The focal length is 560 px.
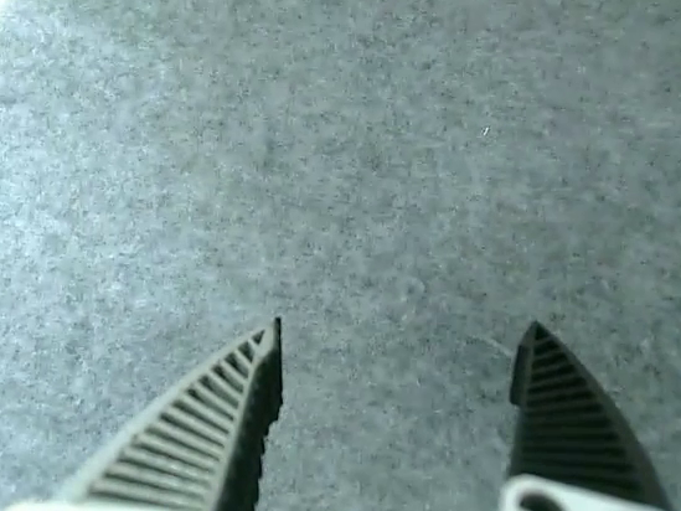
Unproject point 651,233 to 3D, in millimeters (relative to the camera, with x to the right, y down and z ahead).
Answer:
(131, -9, 235)

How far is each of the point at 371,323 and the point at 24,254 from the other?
159 mm

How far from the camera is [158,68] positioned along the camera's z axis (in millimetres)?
269

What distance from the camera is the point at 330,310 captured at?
236 millimetres

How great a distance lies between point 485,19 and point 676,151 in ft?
0.34

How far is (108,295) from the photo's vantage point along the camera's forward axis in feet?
0.81

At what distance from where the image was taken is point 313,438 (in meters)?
0.23

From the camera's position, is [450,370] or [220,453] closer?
[220,453]

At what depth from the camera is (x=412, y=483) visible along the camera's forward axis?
0.717ft

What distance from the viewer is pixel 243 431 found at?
0.310 ft

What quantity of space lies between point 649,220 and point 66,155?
262mm

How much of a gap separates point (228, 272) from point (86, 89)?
0.12 meters

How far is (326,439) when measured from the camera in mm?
225

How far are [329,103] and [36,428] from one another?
188 mm

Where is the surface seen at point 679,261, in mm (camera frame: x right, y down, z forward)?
(140, 2, 231)

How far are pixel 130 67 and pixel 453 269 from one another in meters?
0.18

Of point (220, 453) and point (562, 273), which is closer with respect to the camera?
point (220, 453)

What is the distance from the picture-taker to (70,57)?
0.903ft

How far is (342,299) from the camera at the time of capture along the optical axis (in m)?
0.24

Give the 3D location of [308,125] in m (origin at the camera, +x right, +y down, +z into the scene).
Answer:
(-0.015, -0.060, 0.256)

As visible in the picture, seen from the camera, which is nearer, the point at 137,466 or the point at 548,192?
the point at 137,466
